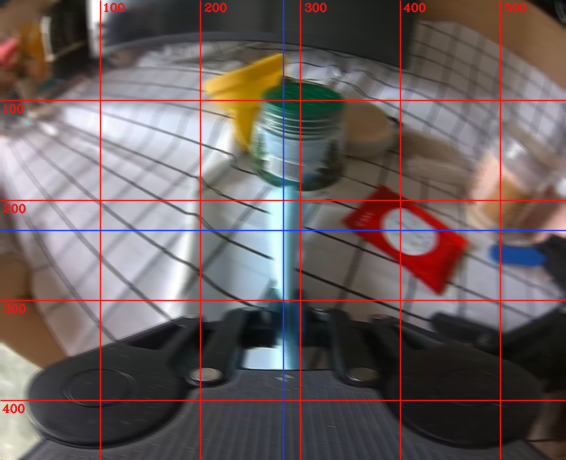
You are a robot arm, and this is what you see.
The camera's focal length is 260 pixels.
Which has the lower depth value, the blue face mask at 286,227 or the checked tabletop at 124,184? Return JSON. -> {"answer": "blue face mask"}
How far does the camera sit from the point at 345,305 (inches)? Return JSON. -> {"answer_in": 6.8}
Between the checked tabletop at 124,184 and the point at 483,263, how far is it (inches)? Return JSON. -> {"answer_in": 14.3}
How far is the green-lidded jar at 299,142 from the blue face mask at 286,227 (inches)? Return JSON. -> {"answer_in": 2.4}
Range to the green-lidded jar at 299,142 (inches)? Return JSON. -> {"answer_in": 7.1}
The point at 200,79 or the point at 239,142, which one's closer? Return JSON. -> {"answer": "point at 239,142"}
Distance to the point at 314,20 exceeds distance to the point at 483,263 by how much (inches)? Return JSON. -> {"answer_in": 2.8}
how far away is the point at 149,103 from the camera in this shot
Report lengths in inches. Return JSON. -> {"answer_in": 11.3}
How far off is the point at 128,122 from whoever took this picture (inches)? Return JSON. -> {"answer_in": 11.4}
